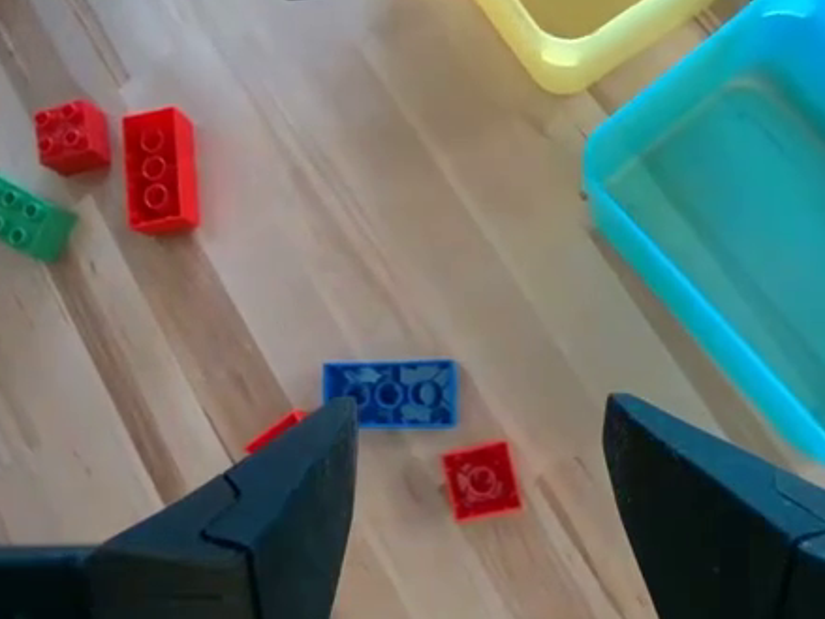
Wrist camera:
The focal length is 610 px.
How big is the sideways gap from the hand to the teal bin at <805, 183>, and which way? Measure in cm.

17.6 right

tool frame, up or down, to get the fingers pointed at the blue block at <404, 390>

down

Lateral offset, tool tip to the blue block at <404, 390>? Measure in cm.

2.4 left

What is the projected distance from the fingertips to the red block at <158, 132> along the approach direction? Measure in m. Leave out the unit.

0.252

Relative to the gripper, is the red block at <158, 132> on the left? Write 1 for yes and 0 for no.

1

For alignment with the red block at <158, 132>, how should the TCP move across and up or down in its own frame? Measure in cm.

16.1 left and 3.3 up

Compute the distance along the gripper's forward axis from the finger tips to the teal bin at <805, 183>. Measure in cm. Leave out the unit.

21.1

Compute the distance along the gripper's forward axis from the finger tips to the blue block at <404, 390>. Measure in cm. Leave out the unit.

17.5

